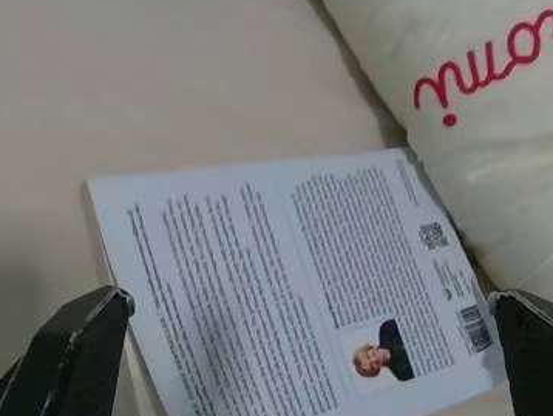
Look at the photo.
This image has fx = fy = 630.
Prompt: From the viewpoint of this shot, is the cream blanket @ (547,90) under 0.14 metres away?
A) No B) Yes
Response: A)

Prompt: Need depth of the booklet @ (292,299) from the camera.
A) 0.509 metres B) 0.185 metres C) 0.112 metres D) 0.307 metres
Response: D)

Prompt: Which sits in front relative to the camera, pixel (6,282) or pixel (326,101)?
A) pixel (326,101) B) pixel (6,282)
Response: B)

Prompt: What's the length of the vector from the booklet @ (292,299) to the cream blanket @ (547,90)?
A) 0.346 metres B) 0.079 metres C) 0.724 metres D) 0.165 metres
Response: D)

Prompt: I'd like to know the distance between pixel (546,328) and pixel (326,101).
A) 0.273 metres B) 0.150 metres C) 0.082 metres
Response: A)

